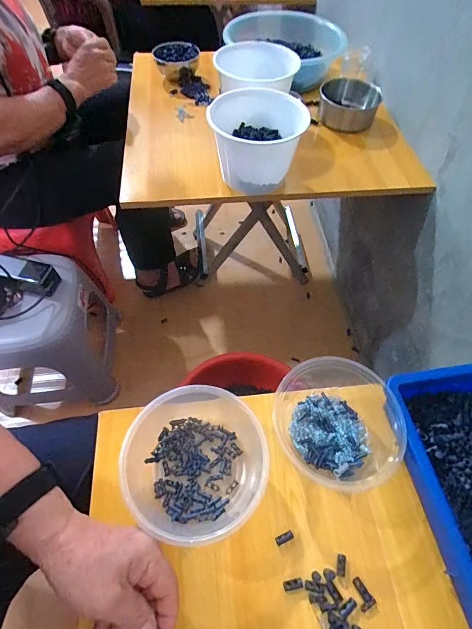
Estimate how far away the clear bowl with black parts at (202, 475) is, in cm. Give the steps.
Edge pixels: (190, 385), (190, 546)
True span: about 17.0 cm
Span in pixels = 546 - 385 = 161 px
Focal length: about 350 px
Distance = focal length * true span / span in pixels = 350 * 17.0 / 161 = 37.0 cm
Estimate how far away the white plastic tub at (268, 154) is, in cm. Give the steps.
Edge pixels: (257, 88), (257, 195)
True span: about 18.7 cm
Span in pixels = 195 - 88 = 107 px
Distance = focal length * true span / span in pixels = 350 * 18.7 / 107 = 61.2 cm
